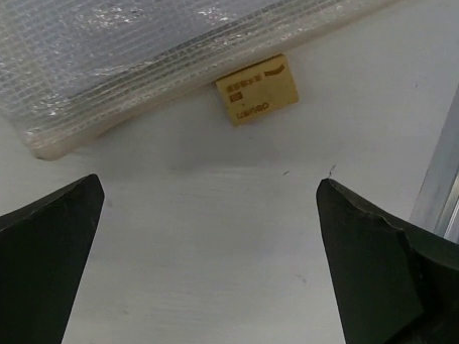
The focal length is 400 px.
1. If someone pokes the right side of the pouch @ (184, 6) from the camera's perspective, does it slide farther or closer with respect to the small yellow tag @ (255, 89)?
farther
2. From the camera's view, can you rule out the small yellow tag @ (255, 89) being to the left of the pouch @ (184, 6)?
yes
